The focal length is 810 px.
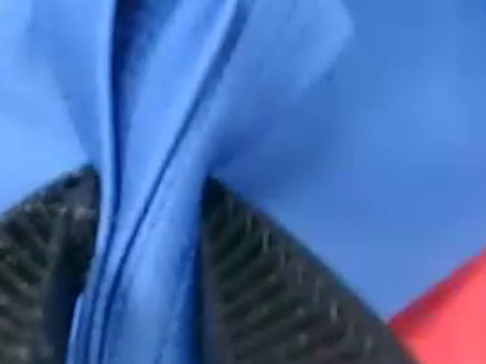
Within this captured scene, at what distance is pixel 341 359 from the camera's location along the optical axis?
0.311 feet

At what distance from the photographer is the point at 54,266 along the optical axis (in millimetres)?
107

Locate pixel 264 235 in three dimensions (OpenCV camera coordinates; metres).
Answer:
(0.003, 0.007, 0.118)

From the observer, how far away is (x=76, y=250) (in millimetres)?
117

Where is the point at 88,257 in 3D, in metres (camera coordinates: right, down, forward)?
(-0.023, 0.011, 0.120)

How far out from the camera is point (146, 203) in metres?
0.120

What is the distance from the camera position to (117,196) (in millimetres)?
122

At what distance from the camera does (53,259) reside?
0.108 m

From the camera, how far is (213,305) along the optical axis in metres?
0.105

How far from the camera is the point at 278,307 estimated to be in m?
0.103

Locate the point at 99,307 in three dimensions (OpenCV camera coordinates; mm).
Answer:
(-21, 18, 120)

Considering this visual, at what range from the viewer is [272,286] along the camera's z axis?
0.108m
